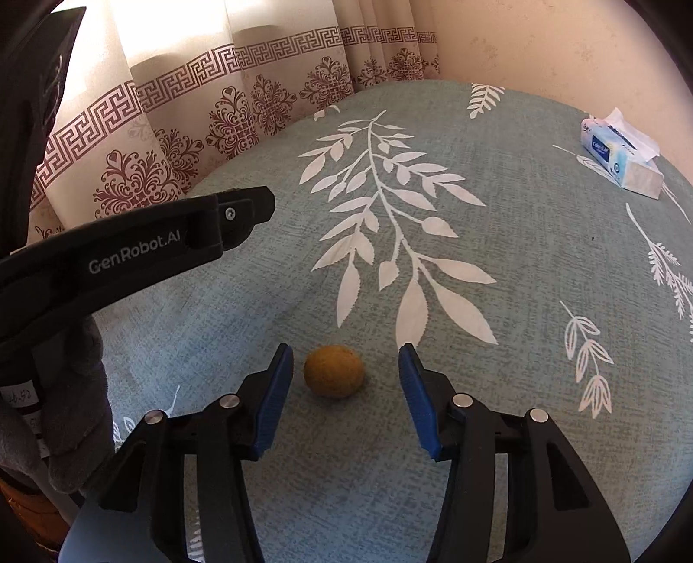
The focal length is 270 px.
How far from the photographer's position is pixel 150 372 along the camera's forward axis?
0.148 meters

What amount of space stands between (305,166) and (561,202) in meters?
0.262

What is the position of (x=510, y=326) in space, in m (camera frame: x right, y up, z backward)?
(0.093, -0.023, -0.126)

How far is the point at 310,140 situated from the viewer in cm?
31.3

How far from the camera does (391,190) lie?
0.726 ft

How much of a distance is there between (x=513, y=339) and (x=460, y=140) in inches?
9.63

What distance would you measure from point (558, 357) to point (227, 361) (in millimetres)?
192

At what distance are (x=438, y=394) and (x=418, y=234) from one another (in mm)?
128

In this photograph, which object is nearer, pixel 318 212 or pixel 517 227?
pixel 517 227

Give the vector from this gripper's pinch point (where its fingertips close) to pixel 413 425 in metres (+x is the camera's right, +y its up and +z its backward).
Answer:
(0.031, -0.028, 0.022)

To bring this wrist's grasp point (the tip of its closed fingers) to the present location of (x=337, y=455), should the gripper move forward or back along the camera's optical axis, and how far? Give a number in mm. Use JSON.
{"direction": "back", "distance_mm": 25}

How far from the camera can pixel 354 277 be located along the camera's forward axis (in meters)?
0.170

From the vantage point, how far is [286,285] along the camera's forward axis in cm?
17.6

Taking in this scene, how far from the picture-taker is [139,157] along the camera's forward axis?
20.9 cm

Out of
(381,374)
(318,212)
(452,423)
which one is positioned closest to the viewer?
(452,423)

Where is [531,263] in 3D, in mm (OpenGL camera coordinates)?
(126, 14, -146)

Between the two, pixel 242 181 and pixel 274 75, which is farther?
pixel 274 75

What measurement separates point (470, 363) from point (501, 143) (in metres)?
0.270

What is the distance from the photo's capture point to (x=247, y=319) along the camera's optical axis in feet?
0.531

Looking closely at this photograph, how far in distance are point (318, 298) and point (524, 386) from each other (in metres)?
0.130

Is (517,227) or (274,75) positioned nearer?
(517,227)

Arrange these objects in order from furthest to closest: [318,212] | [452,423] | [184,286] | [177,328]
1. [318,212]
2. [184,286]
3. [177,328]
4. [452,423]

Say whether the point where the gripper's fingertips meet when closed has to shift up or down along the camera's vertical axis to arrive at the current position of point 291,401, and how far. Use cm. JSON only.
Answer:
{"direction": "down", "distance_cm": 2.4}

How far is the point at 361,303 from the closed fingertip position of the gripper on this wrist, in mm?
39

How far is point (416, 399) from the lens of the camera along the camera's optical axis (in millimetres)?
88

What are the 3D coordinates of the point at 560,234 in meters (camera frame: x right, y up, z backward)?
(0.168, 0.038, -0.153)

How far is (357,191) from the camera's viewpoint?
0.231m
